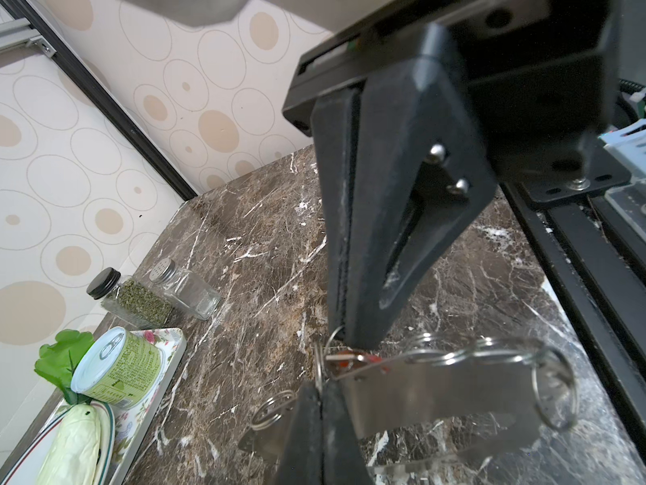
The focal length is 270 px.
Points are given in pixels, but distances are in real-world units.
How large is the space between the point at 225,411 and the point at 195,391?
0.06 metres

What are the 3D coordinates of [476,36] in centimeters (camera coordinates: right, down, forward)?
(4.0, -5.1, 7.2)

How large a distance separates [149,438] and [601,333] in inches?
16.46

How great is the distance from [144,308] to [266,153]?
0.46 m

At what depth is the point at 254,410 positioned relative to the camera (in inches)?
10.16

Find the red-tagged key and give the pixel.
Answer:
[371, 359]

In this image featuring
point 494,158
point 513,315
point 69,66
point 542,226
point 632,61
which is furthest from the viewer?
point 69,66

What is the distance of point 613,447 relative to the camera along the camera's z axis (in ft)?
0.49

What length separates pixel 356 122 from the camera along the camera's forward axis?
8.5cm

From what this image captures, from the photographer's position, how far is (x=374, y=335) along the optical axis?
9.5cm

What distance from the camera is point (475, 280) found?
0.24 metres

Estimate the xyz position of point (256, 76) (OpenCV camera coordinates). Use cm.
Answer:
(-14.6, -33.8, 58.8)

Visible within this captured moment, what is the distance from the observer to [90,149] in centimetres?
61.7

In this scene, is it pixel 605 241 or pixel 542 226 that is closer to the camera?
pixel 605 241

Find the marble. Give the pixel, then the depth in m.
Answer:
(262, 260), 0.408 m

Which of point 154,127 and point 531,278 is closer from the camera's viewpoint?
point 531,278

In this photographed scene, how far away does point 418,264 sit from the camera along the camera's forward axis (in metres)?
0.10

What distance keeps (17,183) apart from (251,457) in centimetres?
63.8

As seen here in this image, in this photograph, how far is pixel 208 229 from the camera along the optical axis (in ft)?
1.86
